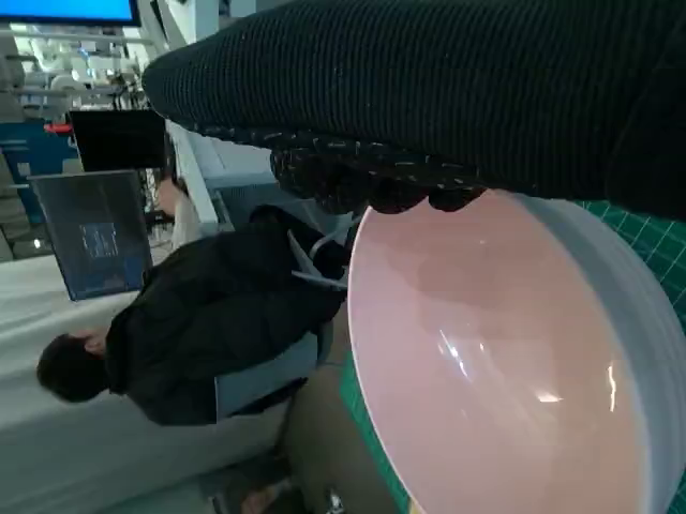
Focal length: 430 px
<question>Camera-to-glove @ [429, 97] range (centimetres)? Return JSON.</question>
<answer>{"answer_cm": 6.3}</answer>
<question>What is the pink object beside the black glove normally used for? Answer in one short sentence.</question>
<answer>It is a bowl, normally used for holding food.</answer>
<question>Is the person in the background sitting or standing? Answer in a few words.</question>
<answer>Sitting on a chair.</answer>
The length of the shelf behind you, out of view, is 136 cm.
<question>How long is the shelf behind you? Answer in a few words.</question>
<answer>136 cm</answer>
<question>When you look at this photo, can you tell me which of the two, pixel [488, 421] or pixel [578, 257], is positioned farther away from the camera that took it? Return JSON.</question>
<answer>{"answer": "pixel [488, 421]"}</answer>
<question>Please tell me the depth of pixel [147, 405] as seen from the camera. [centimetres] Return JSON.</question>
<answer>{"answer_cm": 108.8}</answer>
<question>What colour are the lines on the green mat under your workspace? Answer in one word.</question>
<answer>White</answer>
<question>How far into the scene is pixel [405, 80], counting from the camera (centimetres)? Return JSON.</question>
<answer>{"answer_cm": 6.5}</answer>
